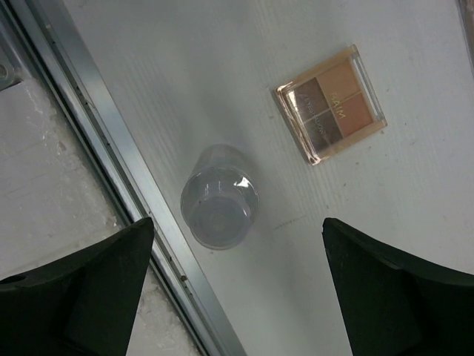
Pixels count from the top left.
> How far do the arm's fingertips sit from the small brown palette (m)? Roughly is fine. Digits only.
0.13
